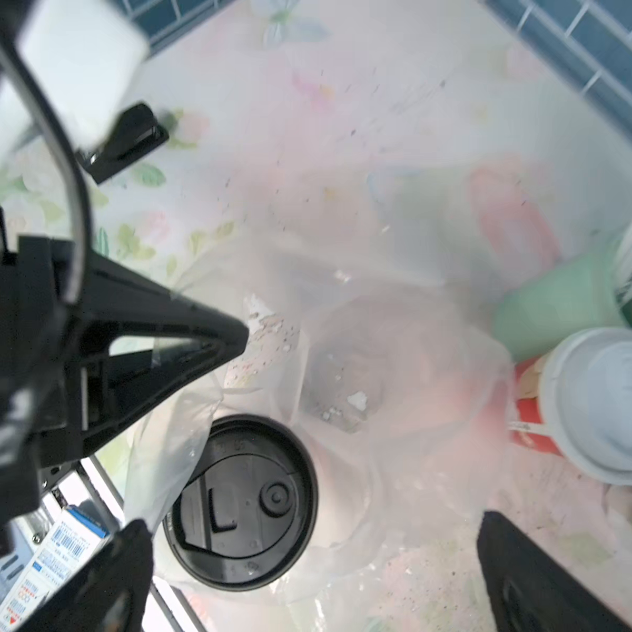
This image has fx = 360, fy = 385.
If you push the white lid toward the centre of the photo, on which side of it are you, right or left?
Right

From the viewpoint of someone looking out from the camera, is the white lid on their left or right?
Right

